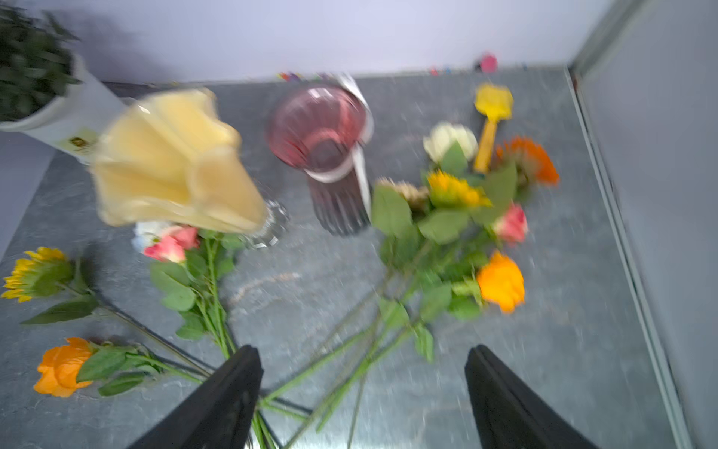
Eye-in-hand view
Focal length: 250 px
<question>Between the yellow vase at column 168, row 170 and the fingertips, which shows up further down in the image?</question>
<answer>The fingertips are further down in the image.</answer>
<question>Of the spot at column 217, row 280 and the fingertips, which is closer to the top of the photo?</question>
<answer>The spot at column 217, row 280 is nearer the top of the photo than the fingertips.</answer>
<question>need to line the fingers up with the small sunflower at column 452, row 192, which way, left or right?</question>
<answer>My answer: right.</answer>
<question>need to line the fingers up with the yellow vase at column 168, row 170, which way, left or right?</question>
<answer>My answer: left.</answer>
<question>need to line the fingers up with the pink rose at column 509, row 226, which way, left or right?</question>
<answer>My answer: right.</answer>
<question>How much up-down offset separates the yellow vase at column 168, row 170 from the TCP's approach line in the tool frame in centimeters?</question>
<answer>Move 0.7cm up.</answer>
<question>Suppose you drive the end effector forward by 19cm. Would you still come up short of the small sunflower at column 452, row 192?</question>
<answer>yep</answer>
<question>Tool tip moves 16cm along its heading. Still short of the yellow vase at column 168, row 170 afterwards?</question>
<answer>yep</answer>
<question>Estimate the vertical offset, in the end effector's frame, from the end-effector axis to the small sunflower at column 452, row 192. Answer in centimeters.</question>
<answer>The gripper should go 4.1cm down.</answer>
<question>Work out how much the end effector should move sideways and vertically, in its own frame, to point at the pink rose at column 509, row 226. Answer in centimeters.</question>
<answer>It's 21.0cm right and 8.3cm down.</answer>
